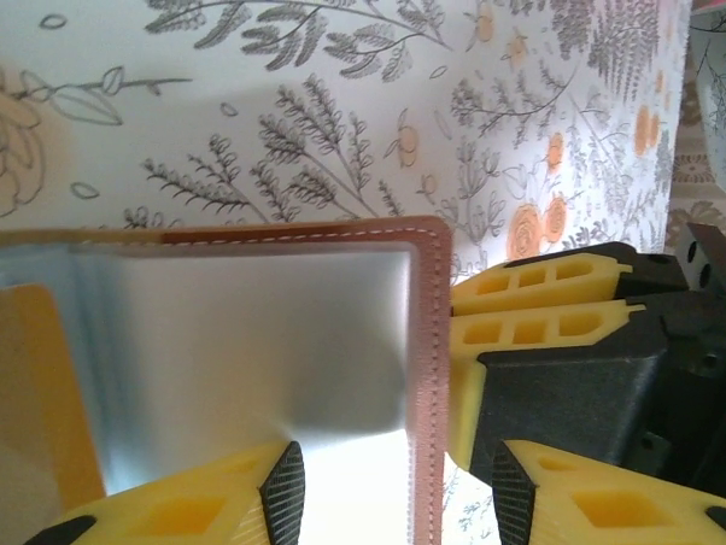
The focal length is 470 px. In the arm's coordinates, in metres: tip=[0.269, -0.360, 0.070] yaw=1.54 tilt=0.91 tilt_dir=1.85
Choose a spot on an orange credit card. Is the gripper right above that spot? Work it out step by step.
Orange credit card: at (42, 397)
Where the gripper would land: (355, 442)
Error right in the picture ≈ -0.046 m
Error up in the picture ≈ 0.017 m
Picture right, in the arm's axes = (cos(yaw), sin(yaw)) = (cos(1.54), sin(1.54)) = (0.031, 1.000)
Picture up, in the arm's axes = (-sin(yaw), cos(yaw)) = (-1.000, 0.031)
Move = error right · picture right + error up · picture up = -0.046 · (0.031, 1.000) + 0.017 · (-1.000, 0.031) = (-0.018, -0.045) m
Target = tip + move = (0.269, -0.360) + (-0.018, -0.045) = (0.251, -0.405) m
Distance to move = √((-0.018)² + (-0.045)²) = 0.048 m
Lined up (within 0.02 m)? 0.048 ≥ 0.02, so no
